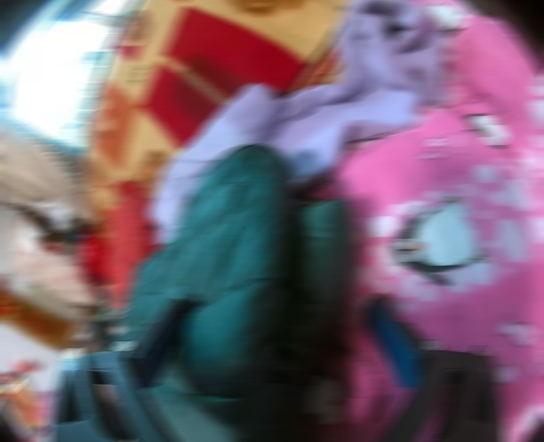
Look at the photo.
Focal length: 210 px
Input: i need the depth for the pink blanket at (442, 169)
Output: Approx. 10.0 cm.
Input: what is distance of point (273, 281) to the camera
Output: Approx. 9.4 cm.
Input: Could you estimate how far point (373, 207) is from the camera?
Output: Approx. 13.5 cm.
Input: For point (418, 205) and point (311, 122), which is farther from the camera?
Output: Point (311, 122).
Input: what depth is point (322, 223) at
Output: Approx. 11.6 cm.
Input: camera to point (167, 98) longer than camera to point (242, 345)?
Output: Yes.
